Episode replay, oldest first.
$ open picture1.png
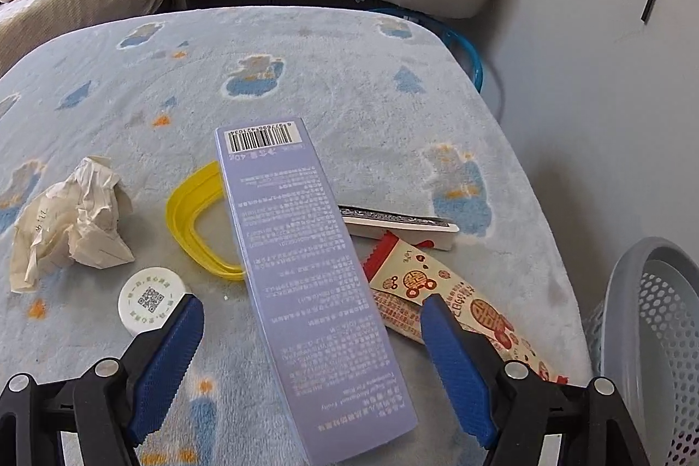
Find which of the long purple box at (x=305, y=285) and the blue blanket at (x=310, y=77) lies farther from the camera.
I'd go with the blue blanket.
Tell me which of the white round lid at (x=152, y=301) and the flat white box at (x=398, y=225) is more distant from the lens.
The flat white box is the more distant one.
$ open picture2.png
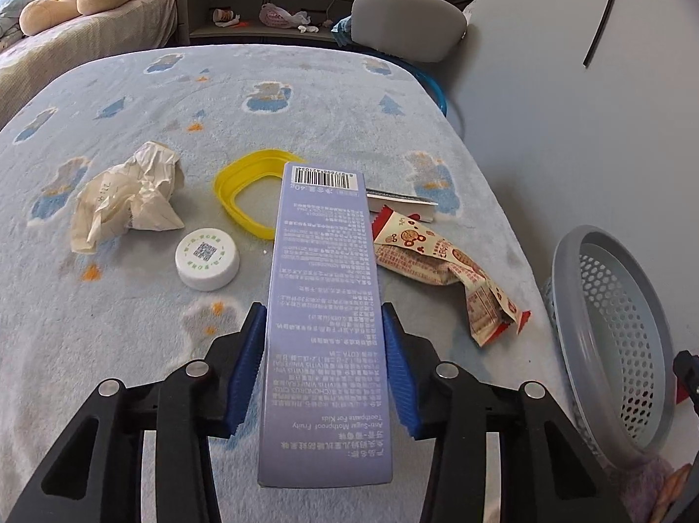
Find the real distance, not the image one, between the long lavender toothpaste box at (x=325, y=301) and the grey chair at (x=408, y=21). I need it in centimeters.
About 87.8 centimeters apart.
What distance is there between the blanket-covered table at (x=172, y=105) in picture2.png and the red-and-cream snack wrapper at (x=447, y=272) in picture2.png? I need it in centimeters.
Estimated: 32.2 centimeters.
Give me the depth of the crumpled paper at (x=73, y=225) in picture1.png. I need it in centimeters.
I'd estimate 14.7 centimeters.
